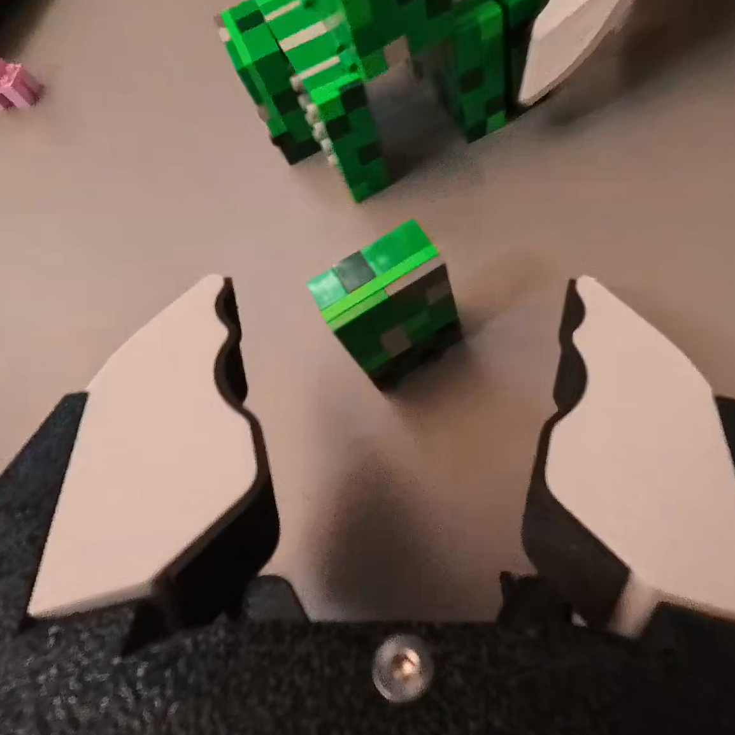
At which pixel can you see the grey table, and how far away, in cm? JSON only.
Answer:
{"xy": [51, 262], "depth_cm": 22.2}

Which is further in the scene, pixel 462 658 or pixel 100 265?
pixel 100 265

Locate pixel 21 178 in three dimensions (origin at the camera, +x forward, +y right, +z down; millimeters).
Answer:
(246, -163, -92)

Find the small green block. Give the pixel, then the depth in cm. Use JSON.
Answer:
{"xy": [388, 301], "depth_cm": 12.3}

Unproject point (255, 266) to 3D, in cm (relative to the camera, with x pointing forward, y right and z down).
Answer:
(19.5, -4.2, -4.0)

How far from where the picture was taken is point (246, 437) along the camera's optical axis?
8.2 cm

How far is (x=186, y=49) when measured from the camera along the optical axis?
0.822ft

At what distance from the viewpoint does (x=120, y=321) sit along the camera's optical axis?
0.661 ft

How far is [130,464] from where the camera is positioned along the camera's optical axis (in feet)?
0.258

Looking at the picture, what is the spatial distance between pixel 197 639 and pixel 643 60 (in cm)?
22.9

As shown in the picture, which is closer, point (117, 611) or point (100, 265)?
point (117, 611)

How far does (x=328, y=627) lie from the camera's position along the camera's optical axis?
2.24 inches

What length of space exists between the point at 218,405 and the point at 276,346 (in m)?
0.095

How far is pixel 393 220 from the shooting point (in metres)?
0.186

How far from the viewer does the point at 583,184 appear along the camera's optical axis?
0.560 ft

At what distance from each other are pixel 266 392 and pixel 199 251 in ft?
0.228

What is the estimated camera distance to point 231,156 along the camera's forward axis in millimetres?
217
